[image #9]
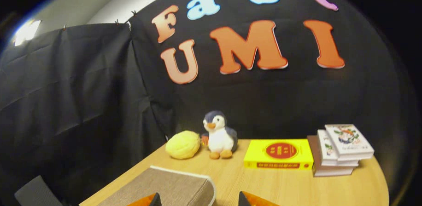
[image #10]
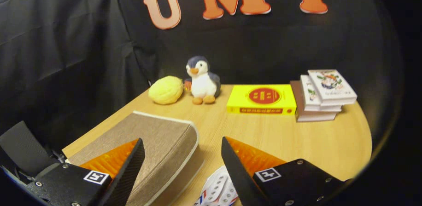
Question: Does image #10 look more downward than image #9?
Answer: Yes

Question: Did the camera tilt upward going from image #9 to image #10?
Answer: No

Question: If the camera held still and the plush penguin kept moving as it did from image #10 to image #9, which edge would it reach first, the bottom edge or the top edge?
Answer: The bottom edge

